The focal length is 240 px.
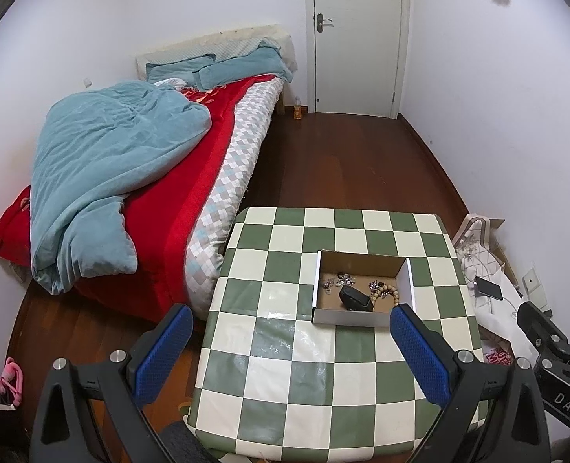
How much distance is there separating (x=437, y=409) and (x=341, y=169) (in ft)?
4.749

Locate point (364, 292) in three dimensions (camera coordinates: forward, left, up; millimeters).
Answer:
(462, -161, -124)

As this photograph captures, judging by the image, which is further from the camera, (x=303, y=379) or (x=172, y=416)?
(x=172, y=416)

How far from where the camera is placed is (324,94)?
2.069m

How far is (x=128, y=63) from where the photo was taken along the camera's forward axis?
5.459 ft

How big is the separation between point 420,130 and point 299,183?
1.242 meters

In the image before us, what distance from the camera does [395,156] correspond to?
165.0 cm

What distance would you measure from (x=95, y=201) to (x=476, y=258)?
1.325m

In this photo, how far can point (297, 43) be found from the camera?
168.9cm

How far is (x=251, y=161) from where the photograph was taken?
0.863 metres

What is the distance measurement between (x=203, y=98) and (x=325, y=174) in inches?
38.35

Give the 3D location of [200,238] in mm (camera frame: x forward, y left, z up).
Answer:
(559, 204, -18)

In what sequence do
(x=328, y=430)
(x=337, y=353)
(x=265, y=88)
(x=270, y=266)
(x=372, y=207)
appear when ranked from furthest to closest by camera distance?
(x=265, y=88)
(x=372, y=207)
(x=270, y=266)
(x=337, y=353)
(x=328, y=430)

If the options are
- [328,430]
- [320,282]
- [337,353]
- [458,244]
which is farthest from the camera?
[458,244]

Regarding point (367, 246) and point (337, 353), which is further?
point (367, 246)

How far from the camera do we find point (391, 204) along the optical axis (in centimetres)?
129.4

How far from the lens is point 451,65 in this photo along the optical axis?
3.310 ft

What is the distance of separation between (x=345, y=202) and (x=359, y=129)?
41.19 inches

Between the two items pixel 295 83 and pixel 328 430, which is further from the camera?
pixel 295 83

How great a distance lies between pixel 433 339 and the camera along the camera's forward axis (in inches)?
2.95

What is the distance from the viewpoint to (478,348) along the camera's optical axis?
1.112 ft

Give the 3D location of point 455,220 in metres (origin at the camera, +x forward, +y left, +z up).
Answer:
(1.193, -1.025, 0.072)

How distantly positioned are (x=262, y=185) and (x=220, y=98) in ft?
1.995
